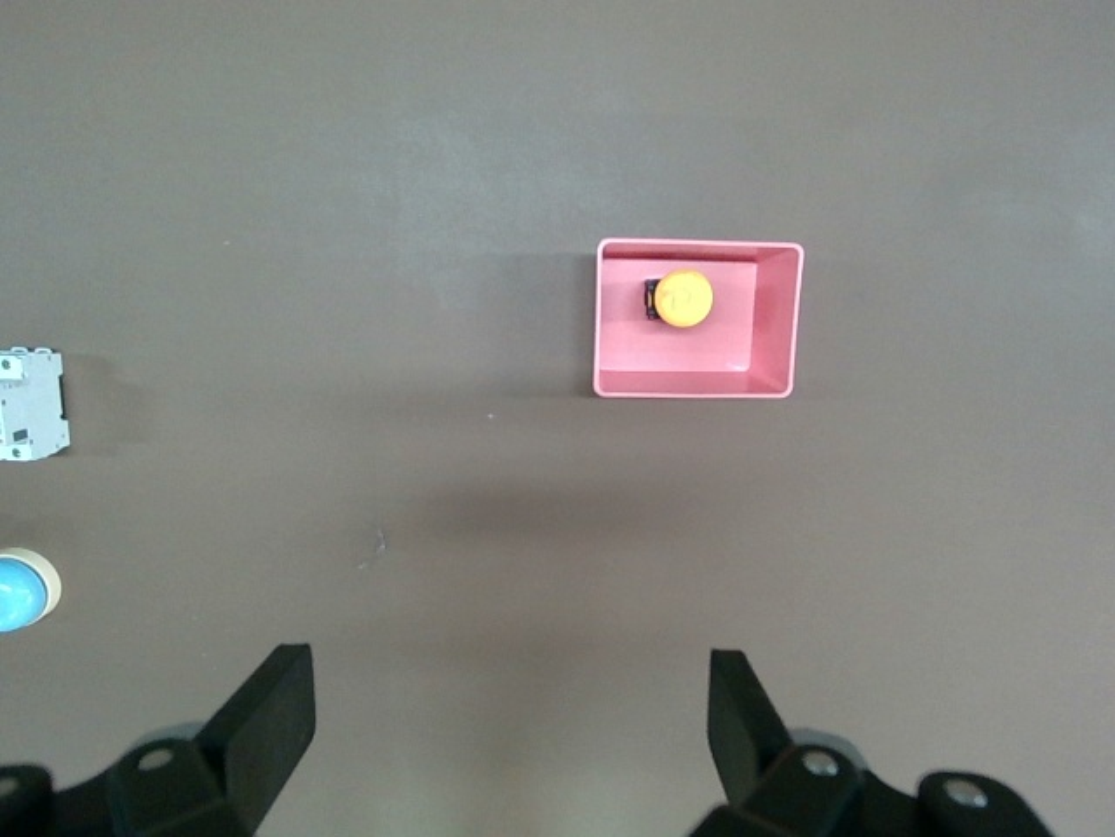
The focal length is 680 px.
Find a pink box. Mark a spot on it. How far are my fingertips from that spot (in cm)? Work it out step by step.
Where the fingertips would meet: at (517, 666), depth ≈ 16.4 cm
Pink box: at (774, 323), depth ≈ 50.6 cm
Ahead = object depth - fingertip depth = 50.6 - 16.4 = 34.2 cm
Right of the fingertips ≈ 17.0 cm
Down from the fingertips ≈ -13.3 cm
Straight-line distance = √(ahead² + right² + down²) = √(34.2² + 17.0² + (-13.3)²) = 40.4 cm
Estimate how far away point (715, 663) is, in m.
0.141
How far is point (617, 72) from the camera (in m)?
0.501
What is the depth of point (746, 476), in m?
0.573
